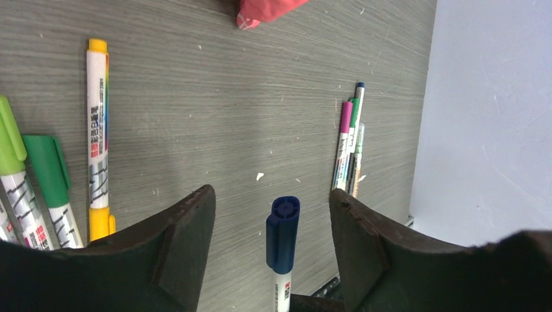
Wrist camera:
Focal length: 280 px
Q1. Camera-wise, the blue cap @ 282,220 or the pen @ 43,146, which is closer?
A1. It's the blue cap.

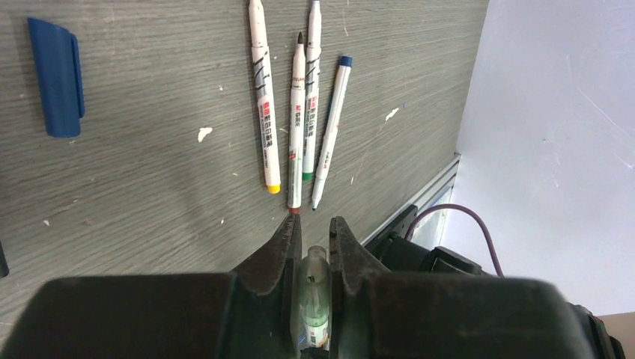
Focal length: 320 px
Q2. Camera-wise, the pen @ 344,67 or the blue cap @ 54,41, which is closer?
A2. It's the blue cap.

